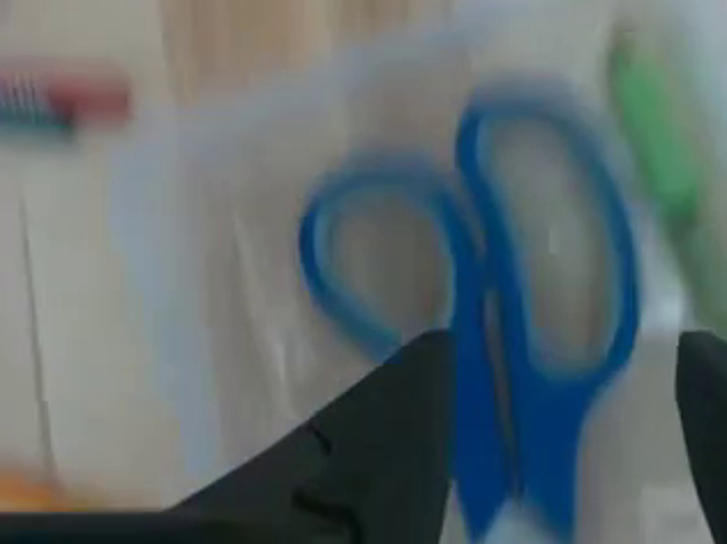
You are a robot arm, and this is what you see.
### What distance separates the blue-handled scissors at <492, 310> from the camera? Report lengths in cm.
Looks like 17.4 cm.

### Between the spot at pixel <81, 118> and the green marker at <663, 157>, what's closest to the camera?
The green marker at <663, 157> is closer to the camera.

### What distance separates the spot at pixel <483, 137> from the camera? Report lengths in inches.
Close to 7.1 in.

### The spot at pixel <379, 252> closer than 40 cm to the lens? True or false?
true

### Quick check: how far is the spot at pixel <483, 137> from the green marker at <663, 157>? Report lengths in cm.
Around 4.3 cm.

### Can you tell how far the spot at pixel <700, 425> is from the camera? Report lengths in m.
Maybe 0.090 m.

